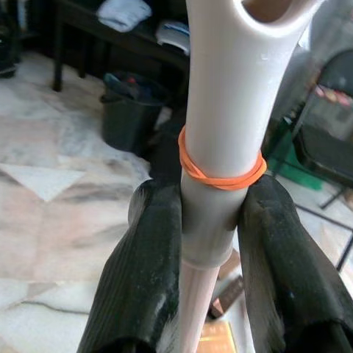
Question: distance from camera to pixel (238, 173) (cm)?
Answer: 7.6 cm

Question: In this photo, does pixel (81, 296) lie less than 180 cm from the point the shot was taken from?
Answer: yes

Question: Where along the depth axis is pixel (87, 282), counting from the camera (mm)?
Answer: 848 mm

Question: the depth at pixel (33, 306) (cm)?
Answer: 77.0 cm

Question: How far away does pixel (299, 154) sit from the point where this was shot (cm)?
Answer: 101.8 cm

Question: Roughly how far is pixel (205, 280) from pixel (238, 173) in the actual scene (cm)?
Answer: 5.5 cm

